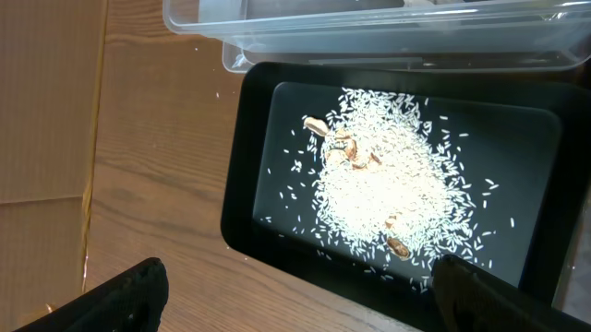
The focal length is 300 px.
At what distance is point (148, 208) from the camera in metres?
0.427

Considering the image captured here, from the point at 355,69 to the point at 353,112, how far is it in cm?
3.9

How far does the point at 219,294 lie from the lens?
0.373 m

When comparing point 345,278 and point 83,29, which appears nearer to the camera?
point 345,278

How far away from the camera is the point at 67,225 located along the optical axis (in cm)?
47.8

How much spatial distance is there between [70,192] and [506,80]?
1.906 ft

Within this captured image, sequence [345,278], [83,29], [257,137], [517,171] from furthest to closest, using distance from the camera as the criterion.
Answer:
[83,29] → [257,137] → [345,278] → [517,171]

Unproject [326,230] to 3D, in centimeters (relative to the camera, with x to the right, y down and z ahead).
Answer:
(2.8, 6.3, 29.6)

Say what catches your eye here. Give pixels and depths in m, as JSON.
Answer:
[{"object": "rice", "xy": [378, 184], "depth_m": 0.270}]

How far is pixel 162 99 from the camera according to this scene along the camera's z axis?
15.88 inches

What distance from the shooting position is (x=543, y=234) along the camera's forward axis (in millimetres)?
213

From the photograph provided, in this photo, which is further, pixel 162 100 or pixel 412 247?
pixel 162 100

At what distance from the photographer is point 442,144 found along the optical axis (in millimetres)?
245

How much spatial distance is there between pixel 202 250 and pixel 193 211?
51 millimetres

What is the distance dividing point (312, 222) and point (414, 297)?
112mm

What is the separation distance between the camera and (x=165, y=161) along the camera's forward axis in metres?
0.406

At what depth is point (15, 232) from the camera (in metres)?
0.426

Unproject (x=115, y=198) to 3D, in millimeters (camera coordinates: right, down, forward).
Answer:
(-280, 50, 461)
